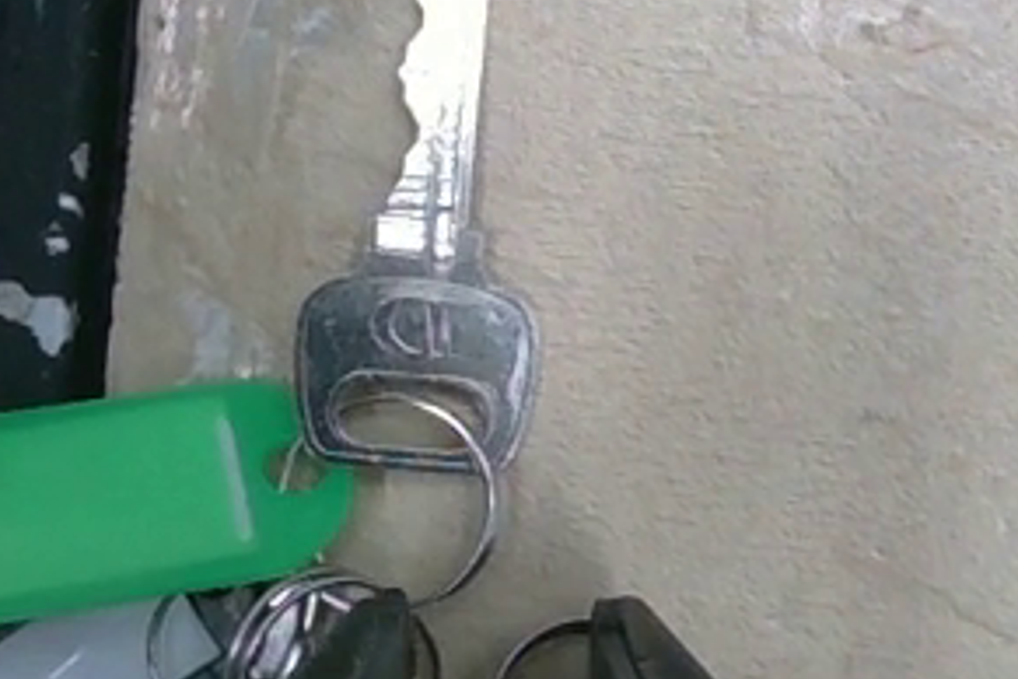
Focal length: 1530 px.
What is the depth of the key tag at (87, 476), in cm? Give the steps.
Physical span ≈ 2.0 cm
Opposite edges: (75, 403), (109, 603)
Apparent span = √((109 − 75)² + (603 − 403)²) = 203 px
Depth = focal length × physical span / apparent span = 1530 × 2.0 / 203 = 15.1 cm
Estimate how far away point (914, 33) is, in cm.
15.3
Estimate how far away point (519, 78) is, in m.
0.157
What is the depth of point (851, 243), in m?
0.153
